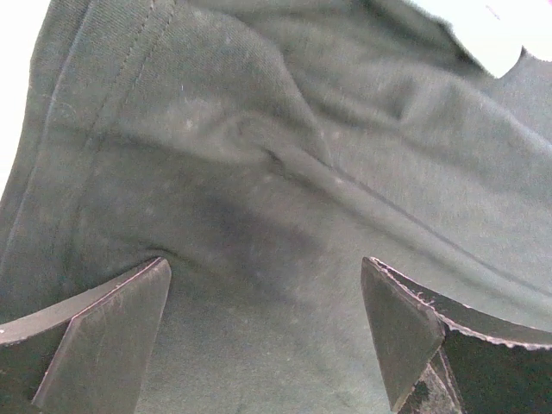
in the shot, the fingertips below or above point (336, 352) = above
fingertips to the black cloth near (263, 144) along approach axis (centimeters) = 4.1
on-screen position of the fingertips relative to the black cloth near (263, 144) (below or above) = below
